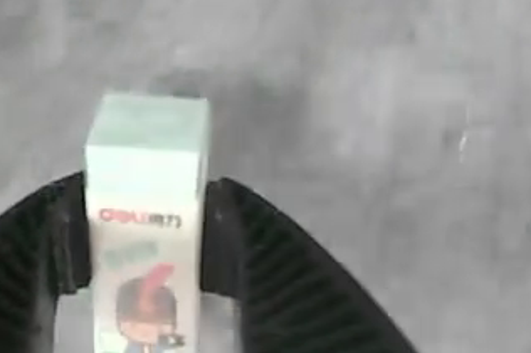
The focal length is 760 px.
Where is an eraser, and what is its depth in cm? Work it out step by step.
Location: (157, 342)
Opposite edges: (94, 264), (199, 270)
Apparent size = √((199 − 94)² + (270 − 264)²) = 105 px
Actual size ≈ 1.7 cm
Depth = focal length × actual size / apparent size = 760 × 1.7 / 105 = 12.3 cm
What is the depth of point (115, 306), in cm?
12.4
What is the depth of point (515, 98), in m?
0.118
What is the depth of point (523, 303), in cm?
13.9
